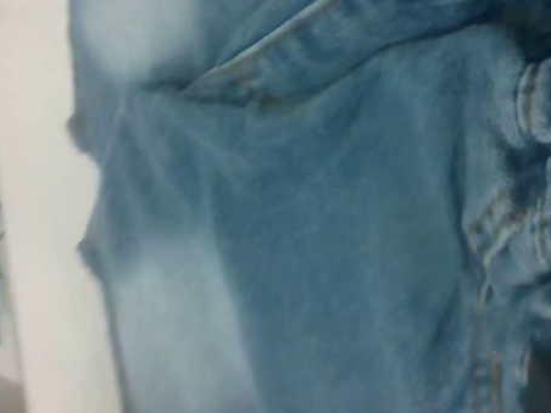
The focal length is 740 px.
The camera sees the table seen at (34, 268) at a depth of 0.781 meters.
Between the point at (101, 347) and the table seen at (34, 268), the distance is 0.224 meters.
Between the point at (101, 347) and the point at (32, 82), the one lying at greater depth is the point at (32, 82).
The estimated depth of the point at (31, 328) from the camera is 0.832 meters.
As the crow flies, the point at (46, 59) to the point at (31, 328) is 0.324 meters.
